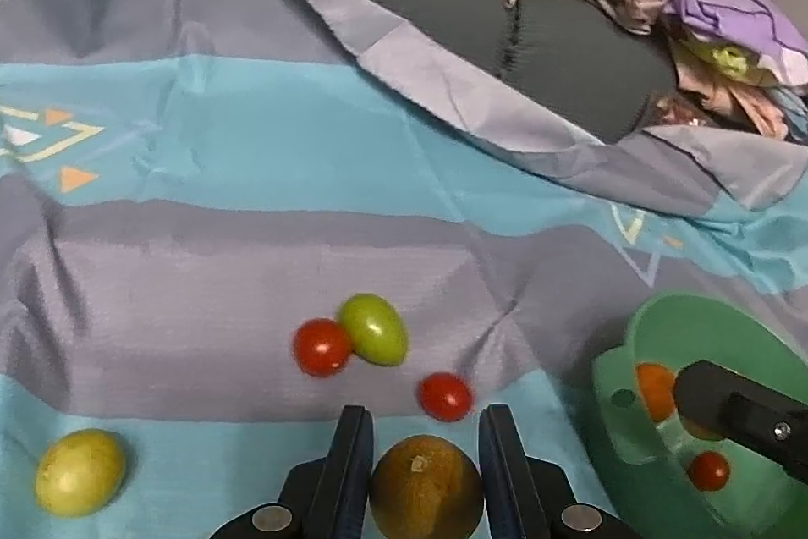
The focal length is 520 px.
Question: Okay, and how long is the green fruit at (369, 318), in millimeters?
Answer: 45 mm

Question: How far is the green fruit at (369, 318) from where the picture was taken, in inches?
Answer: 11.2 in

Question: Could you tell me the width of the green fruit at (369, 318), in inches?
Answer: 1.2 in

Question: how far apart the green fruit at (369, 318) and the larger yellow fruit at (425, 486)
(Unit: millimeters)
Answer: 183 mm

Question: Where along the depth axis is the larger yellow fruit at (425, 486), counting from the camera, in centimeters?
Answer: 10.7 cm

